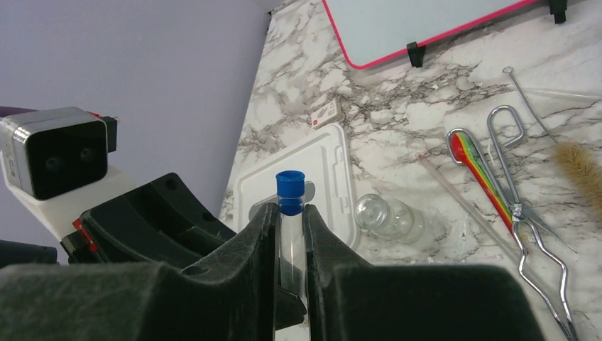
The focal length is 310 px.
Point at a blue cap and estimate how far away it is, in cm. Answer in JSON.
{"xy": [289, 177], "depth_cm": 13.7}
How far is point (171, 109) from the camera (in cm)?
67.6
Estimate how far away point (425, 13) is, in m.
0.387
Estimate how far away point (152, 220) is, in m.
0.186
